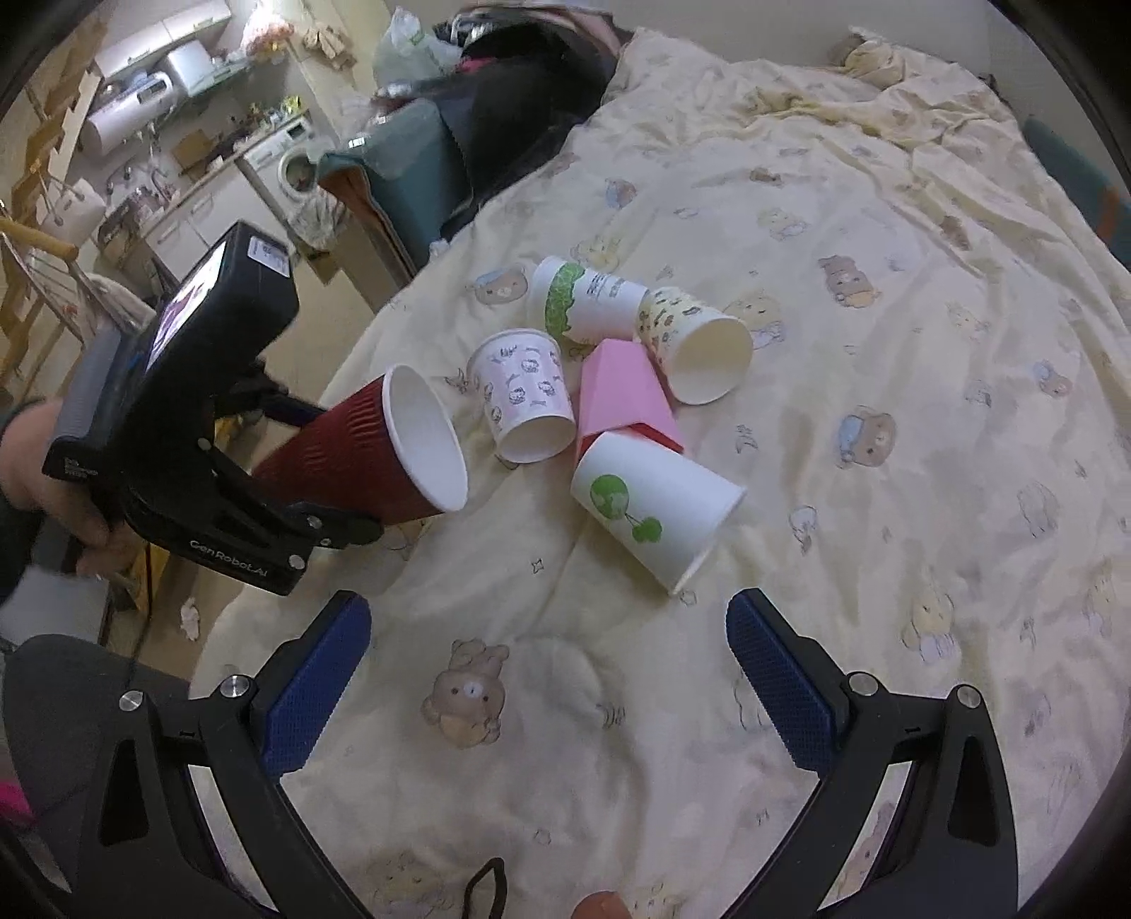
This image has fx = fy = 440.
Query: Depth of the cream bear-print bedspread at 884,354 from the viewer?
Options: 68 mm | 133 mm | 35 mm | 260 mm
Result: 260 mm
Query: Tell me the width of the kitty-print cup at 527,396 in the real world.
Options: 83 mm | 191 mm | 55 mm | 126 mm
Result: 55 mm
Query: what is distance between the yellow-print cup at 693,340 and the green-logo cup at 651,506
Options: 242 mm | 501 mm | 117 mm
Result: 117 mm
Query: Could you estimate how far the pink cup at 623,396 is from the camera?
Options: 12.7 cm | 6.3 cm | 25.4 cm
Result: 25.4 cm
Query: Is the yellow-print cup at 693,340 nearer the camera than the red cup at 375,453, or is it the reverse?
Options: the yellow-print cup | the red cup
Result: the red cup
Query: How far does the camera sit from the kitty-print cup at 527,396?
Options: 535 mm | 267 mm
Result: 267 mm
